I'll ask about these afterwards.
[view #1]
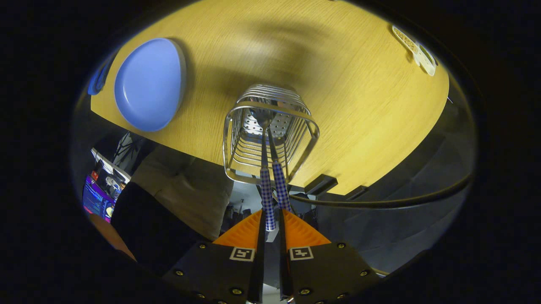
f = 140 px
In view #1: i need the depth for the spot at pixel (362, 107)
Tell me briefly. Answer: Looks like 7.0 inches.
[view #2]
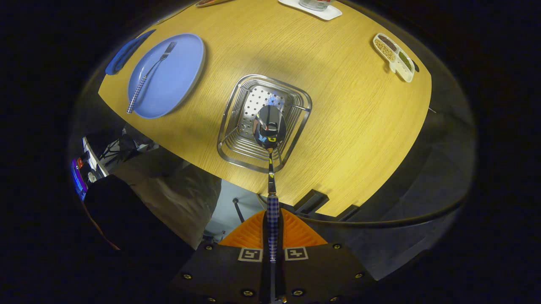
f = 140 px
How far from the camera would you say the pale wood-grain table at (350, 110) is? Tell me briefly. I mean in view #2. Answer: Somewhere near 8.4 inches.
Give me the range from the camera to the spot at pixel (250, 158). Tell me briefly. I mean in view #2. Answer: Roughly 10.2 inches.
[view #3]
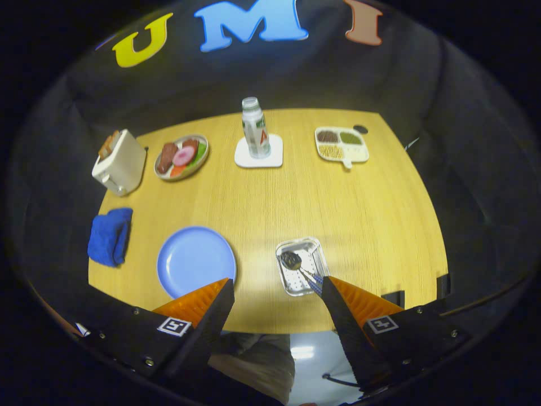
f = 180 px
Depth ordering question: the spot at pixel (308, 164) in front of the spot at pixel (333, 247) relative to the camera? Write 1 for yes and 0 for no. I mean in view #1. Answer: 0
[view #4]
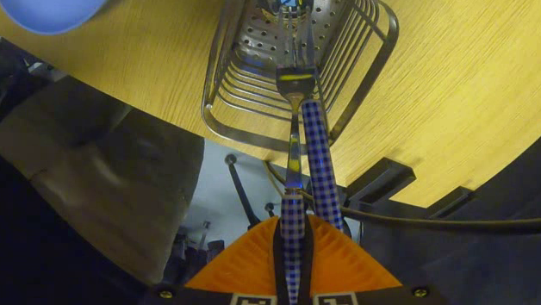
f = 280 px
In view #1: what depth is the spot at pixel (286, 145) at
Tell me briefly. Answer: Somewhere near 9.4 inches.
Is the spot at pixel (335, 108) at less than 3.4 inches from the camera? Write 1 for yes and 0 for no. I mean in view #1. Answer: 0
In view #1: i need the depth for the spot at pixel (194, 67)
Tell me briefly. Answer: Close to 5.5 inches.
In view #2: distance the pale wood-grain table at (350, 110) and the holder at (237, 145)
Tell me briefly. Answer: 8.8 inches
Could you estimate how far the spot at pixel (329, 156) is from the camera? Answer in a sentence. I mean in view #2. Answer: I'd estimate 10.2 inches.
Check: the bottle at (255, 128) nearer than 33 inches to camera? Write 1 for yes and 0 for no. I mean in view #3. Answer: 1
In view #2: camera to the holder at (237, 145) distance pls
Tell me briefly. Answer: About 9.5 inches.
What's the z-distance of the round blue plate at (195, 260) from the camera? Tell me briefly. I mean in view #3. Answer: 15.2 inches from the camera.
